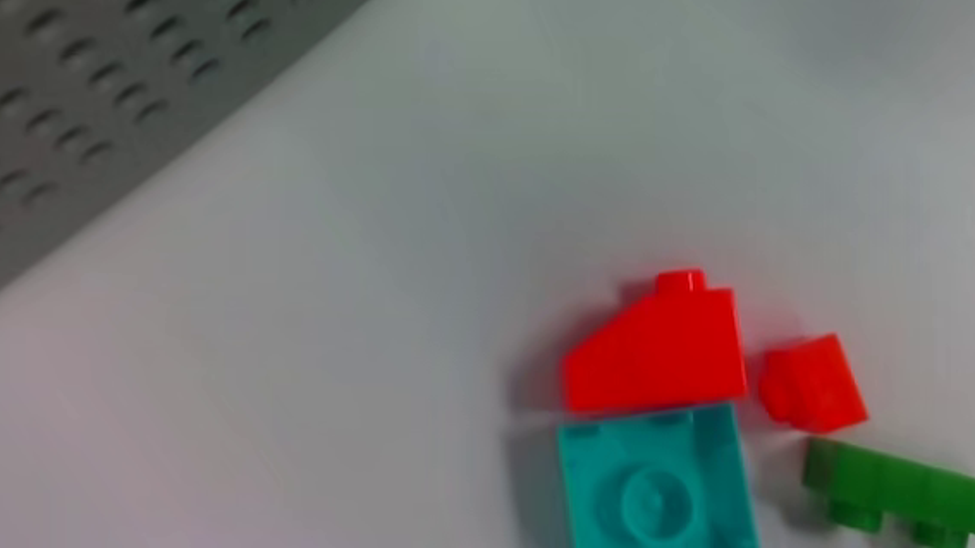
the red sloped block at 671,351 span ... 30 millimetres
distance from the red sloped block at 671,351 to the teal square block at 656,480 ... 23 millimetres
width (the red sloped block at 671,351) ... 19 millimetres
